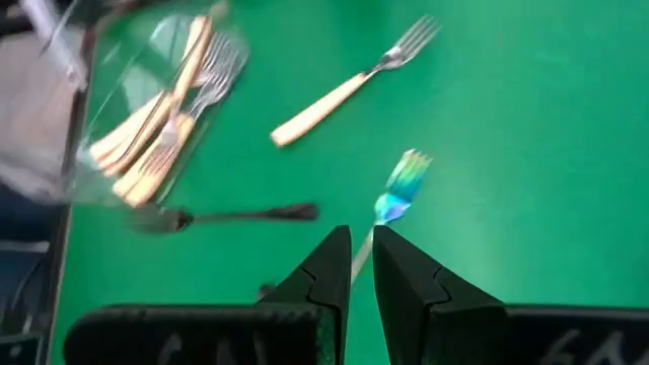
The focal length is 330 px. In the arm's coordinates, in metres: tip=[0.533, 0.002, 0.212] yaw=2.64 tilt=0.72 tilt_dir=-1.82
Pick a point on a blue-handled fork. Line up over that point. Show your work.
Blue-handled fork: at (400, 188)
Where the gripper would land: (385, 277)
Gap right in the image ~ 0.019 m
Gap up in the image ~ 0.082 m
Image right, in the arm's axes = (cos(yaw), sin(yaw)) = (cos(2.64), sin(2.64)) = (-0.877, 0.481)
Image up, in the arm's axes = (-sin(yaw), cos(yaw)) = (-0.481, -0.877)
Move = gap right * image right + gap up * image up = 0.019 * (-0.877, 0.481) + 0.082 * (-0.481, -0.877) = (-0.056, -0.063) m
Goal = tip + move = (0.533, 0.002) + (-0.056, -0.063) = (0.477, -0.061) m
Length of the move = sqrt((-0.056)**2 + (-0.063)**2) = 0.084 m
Lined up already (within 0.02 m)? 0.084 >= 0.02, so no
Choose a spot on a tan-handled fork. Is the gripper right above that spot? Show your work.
Tan-handled fork: at (345, 91)
Where the gripper would land: (385, 277)
Gap right in the image ~ -0.031 m
Gap up in the image ~ 0.187 m
Image right, in the arm's axes = (cos(yaw), sin(yaw)) = (cos(2.64), sin(2.64)) = (-0.877, 0.481)
Image up, in the arm's axes = (-sin(yaw), cos(yaw)) = (-0.481, -0.877)
Move = gap right * image right + gap up * image up = -0.031 * (-0.877, 0.481) + 0.187 * (-0.481, -0.877) = (-0.063, -0.179) m
Goal = tip + move = (0.533, 0.002) + (-0.063, -0.179) = (0.470, -0.177) m
Length of the move = sqrt((-0.063)**2 + (-0.179)**2) = 0.190 m
Lined up (within 0.02 m)? 0.190 >= 0.02, so no
